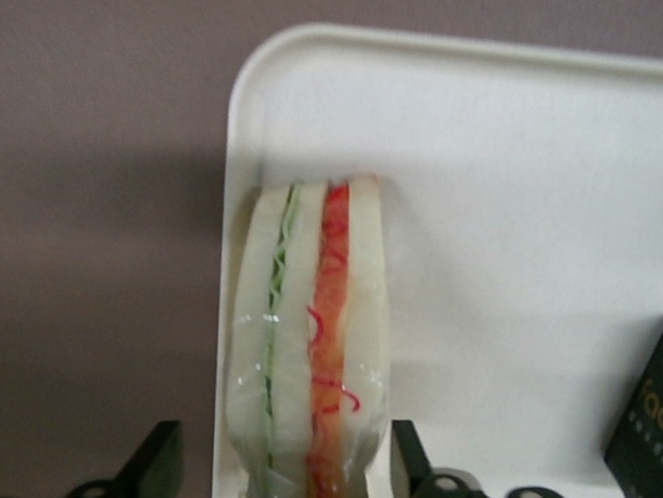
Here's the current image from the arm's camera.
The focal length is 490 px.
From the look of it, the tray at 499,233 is 18.7 centimetres from the camera.
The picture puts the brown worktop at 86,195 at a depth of 21.1 centimetres.
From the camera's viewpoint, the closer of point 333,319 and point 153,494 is point 153,494.
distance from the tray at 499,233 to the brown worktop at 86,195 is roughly 17.2 centimetres
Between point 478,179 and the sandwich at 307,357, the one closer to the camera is the sandwich at 307,357.
